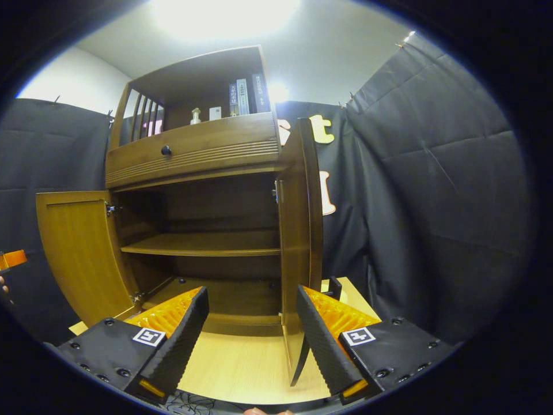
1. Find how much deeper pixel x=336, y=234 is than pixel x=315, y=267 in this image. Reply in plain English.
Pixel x=336, y=234 sits 38.6 inches further back.
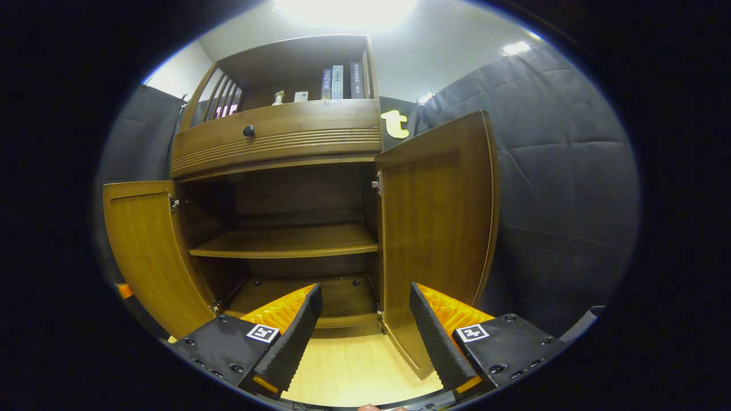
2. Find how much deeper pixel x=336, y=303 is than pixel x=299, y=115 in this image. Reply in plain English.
Pixel x=336, y=303 sits 10.0 inches further back.
